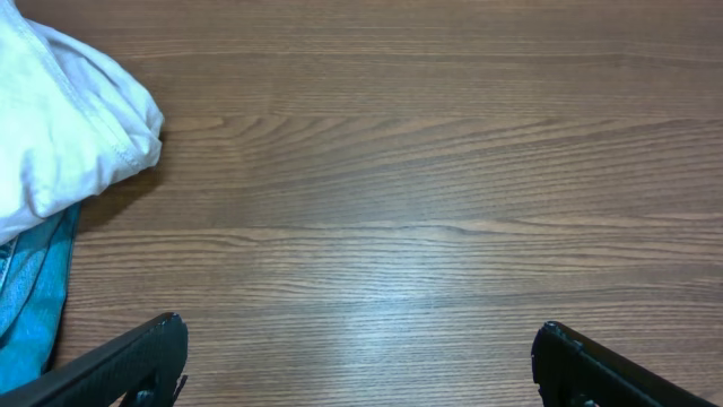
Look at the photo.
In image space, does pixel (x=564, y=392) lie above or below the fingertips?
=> Below
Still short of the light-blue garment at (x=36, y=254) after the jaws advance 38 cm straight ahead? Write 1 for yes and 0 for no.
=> 0
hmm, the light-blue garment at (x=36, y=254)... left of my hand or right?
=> Left
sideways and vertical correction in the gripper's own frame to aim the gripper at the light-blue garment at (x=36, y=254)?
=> Left 25.8 cm / down 9.1 cm
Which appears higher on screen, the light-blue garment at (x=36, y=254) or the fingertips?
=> The light-blue garment at (x=36, y=254)
